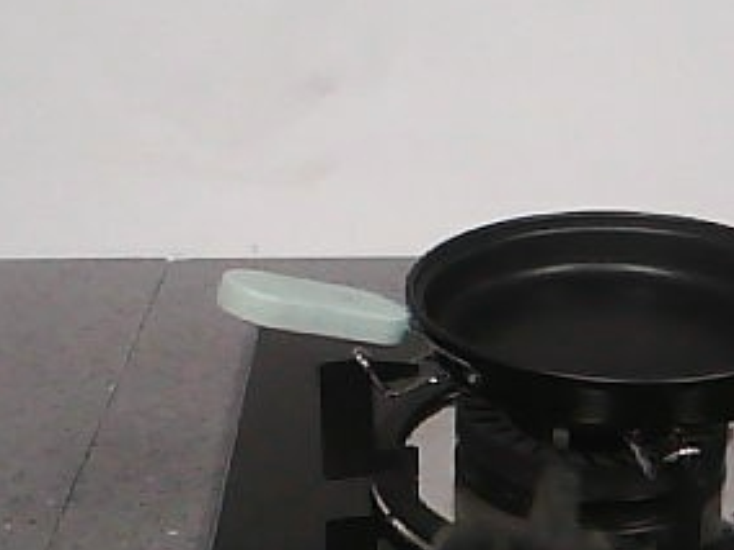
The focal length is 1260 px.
Q: distance from camera to the surface at (120, 200)? In m, please. Round it. Leave out the unit.
A: 0.76
Q: the depth at the surface at (466, 497)? In m, please. Round it. Leave out the unit.
A: 0.48
Q: Depth of the surface at (704, 362) from the viewer? In m, please. Round it. Leave out the unit.
A: 0.49
Q: Depth estimate for the surface at (706, 417), please. In m, please. Round it. Leave out the unit.
A: 0.42
Q: What is the distance between the camera and the surface at (484, 254)? In m, please. Round it. Leave out the unit.
A: 0.54
